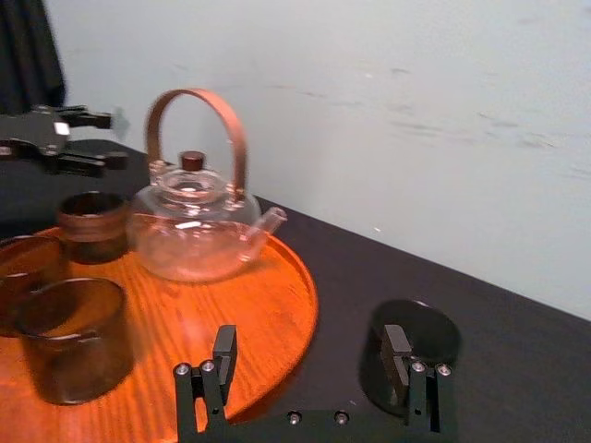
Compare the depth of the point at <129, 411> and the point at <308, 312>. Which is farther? point at <308, 312>
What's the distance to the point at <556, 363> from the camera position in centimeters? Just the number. 32.7
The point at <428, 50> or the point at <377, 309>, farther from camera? point at <428, 50>
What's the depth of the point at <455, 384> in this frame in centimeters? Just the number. 29.3
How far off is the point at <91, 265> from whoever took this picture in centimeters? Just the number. 38.8
